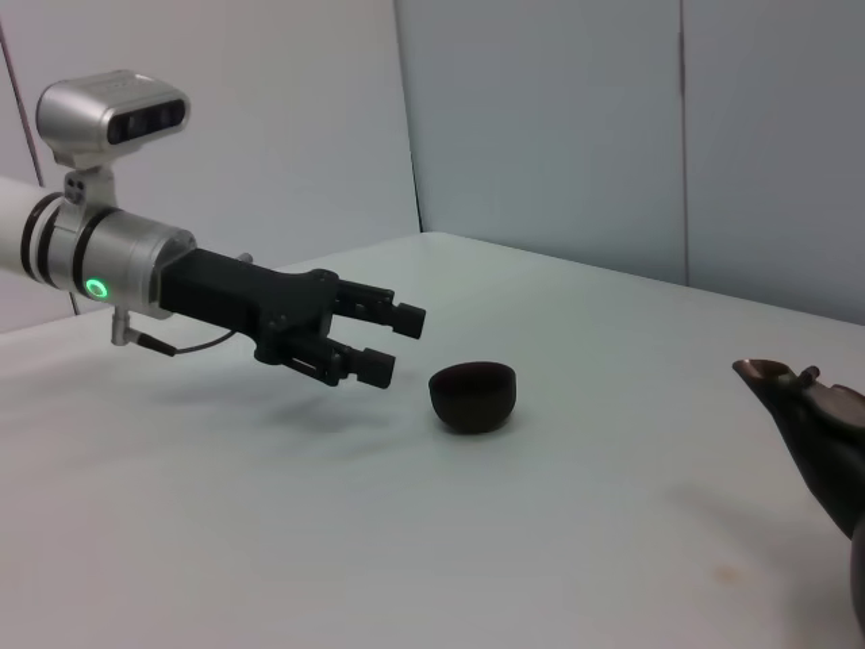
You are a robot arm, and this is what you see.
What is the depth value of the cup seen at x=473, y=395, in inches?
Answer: 18.1 in
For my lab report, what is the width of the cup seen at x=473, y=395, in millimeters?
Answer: 48 mm
